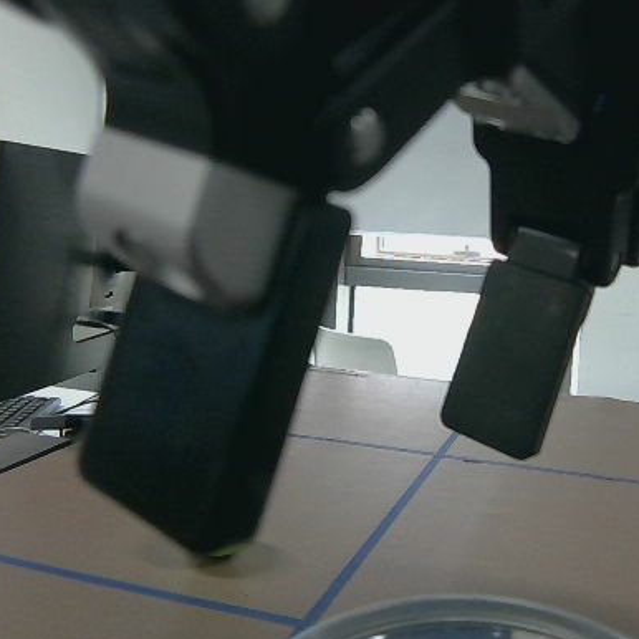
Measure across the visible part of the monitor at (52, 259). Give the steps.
True span ≈ 30.9 cm
Endpoints: (40, 386), (63, 151)
Apparent span = √((63 - 40)² + (386 - 151)²) = 236 px
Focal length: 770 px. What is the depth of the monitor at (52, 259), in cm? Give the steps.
Depth = focal length · true span / apparent span = 770 · 30.9 / 236 = 100.8 cm
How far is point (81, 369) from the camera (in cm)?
110.6
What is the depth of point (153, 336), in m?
0.104
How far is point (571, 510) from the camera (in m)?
0.768
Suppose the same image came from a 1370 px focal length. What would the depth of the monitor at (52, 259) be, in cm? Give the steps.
Depth = focal length · true span / apparent span = 1370 · 30.9 / 236 = 179.4 cm
